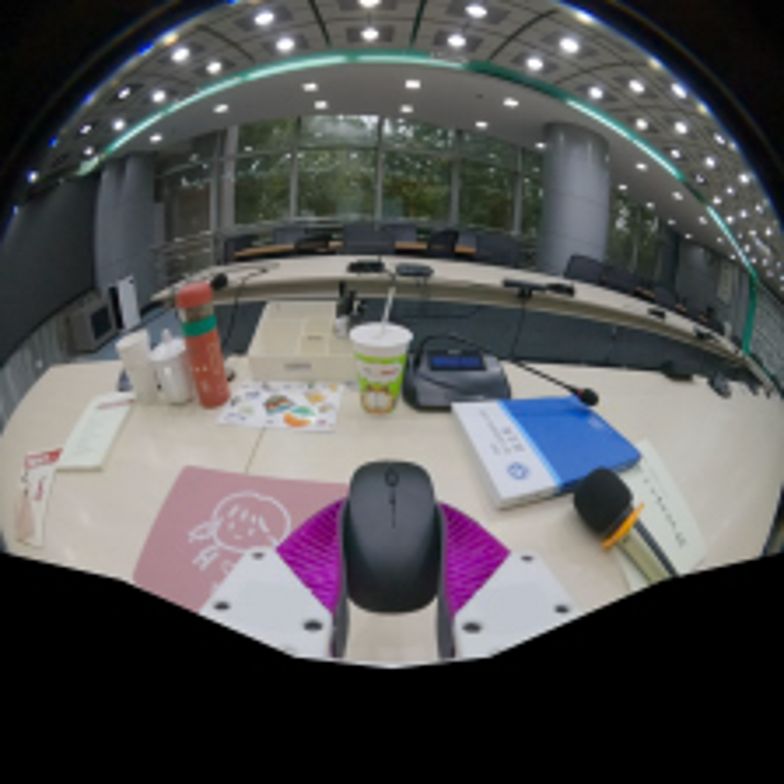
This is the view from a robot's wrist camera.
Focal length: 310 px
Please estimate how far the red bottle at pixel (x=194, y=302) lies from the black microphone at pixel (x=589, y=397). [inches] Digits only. 28
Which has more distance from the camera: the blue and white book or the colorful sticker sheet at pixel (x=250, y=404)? colorful sticker sheet
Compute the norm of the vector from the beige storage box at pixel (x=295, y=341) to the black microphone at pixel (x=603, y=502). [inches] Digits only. 23
